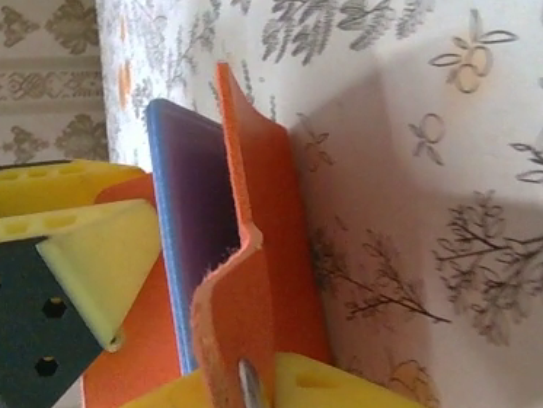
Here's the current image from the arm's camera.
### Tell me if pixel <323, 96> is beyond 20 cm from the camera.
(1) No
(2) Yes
1

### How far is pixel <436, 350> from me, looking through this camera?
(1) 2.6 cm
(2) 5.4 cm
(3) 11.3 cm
3

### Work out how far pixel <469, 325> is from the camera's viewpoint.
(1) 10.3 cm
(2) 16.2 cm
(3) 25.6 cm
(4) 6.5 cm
1

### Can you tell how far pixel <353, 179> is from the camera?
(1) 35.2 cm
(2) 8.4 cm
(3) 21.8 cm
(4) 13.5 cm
4

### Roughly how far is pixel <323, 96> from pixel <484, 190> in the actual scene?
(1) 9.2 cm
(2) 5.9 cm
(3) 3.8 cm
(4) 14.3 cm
2

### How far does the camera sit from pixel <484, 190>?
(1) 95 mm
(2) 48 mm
1

